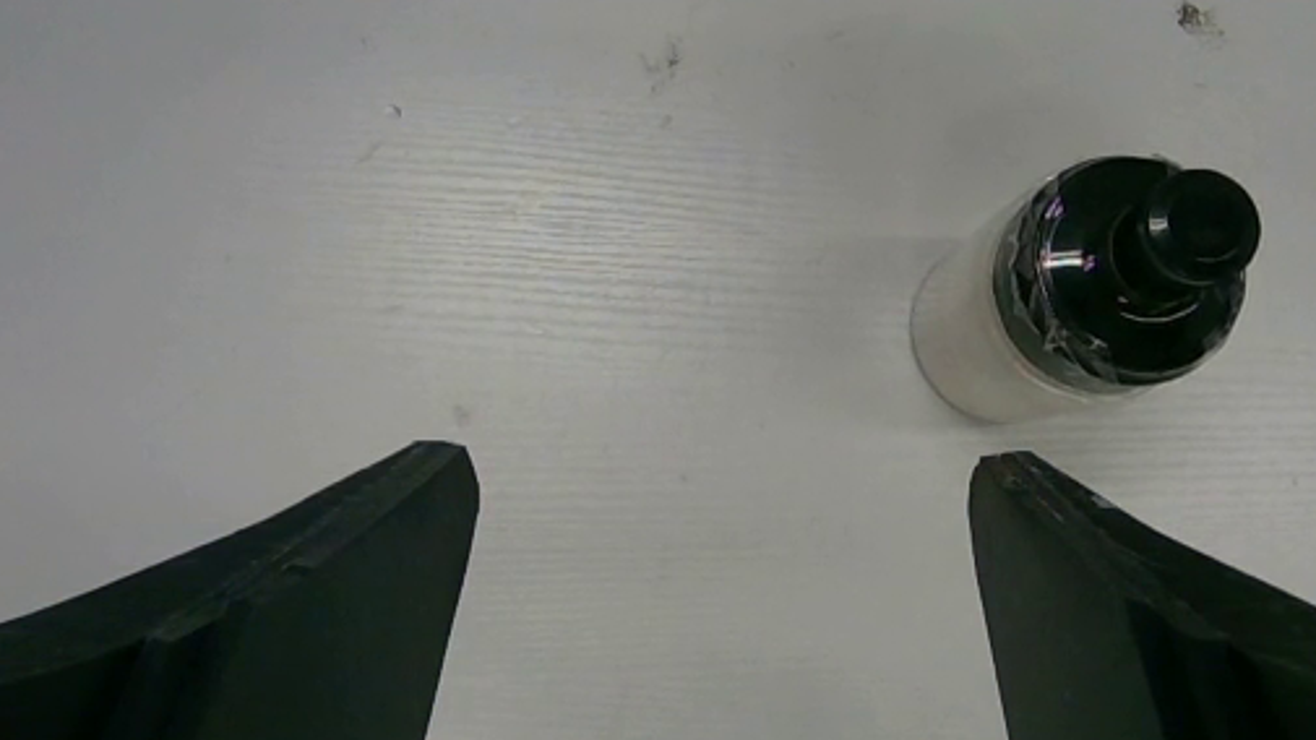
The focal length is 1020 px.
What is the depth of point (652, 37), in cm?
35.7
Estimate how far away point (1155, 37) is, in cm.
37.1
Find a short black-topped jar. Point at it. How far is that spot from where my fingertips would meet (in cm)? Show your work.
Where the fingertips would meet: at (717, 467), depth ≈ 14.9 cm
Short black-topped jar: at (1098, 290), depth ≈ 23.3 cm
Ahead = object depth - fingertip depth = 23.3 - 14.9 = 8.4 cm
Right of the fingertips ≈ 8.4 cm
Down from the fingertips ≈ -3.1 cm
Distance = √(ahead² + right² + down²) = √(8.4² + 8.4² + (-3.1)²) = 12.3 cm
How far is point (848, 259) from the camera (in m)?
0.35
